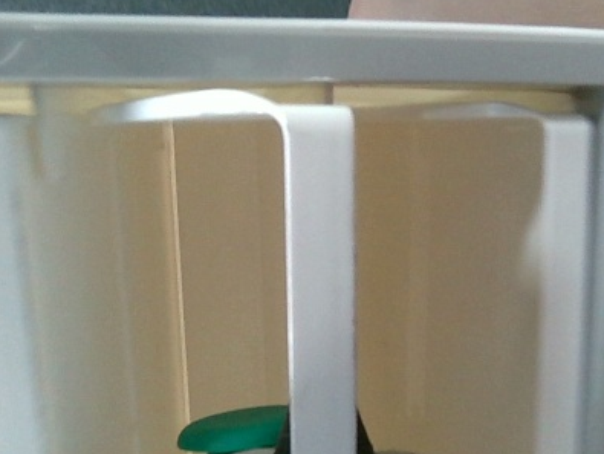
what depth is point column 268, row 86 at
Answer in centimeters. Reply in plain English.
The estimated depth of point column 268, row 86 from the camera is 12.8 centimeters.
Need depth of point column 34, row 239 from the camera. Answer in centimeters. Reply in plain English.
The estimated depth of point column 34, row 239 from the camera is 13.3 centimeters.
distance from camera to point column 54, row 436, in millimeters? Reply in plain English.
Point column 54, row 436 sits 139 millimeters from the camera.
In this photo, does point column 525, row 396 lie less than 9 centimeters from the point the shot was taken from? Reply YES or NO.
NO
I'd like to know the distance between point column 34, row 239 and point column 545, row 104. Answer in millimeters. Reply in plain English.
The Euclidean distance from point column 34, row 239 to point column 545, row 104 measures 121 millimeters.
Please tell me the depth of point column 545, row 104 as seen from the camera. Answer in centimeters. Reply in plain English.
Point column 545, row 104 sits 14.0 centimeters from the camera.
